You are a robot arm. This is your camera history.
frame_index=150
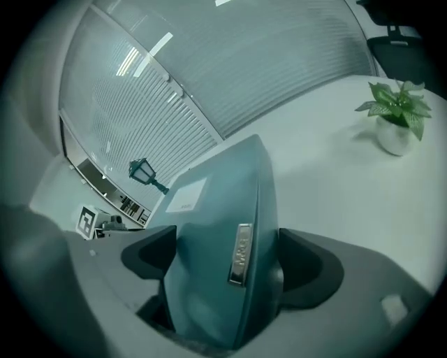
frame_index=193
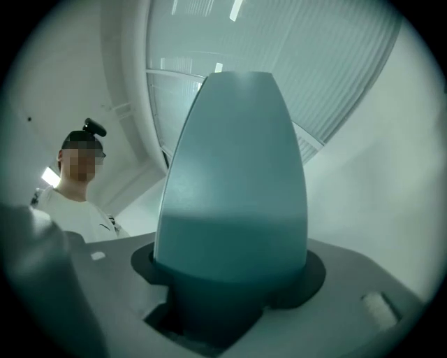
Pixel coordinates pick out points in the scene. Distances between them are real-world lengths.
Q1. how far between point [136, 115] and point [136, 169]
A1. 157.4 cm

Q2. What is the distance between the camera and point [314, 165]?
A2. 34.0 cm

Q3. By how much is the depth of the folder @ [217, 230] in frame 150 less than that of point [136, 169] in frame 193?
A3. 232.3 cm

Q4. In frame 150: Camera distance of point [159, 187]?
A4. 30.8 cm

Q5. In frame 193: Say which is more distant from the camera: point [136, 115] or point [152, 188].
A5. Point [152, 188]

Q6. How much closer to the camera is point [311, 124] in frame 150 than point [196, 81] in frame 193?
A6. 33.5 cm

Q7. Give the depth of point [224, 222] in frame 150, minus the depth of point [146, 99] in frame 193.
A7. -86.8 cm

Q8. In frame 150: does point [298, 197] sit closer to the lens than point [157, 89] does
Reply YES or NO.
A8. YES

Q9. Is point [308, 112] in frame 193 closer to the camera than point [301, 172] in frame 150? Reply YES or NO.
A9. NO

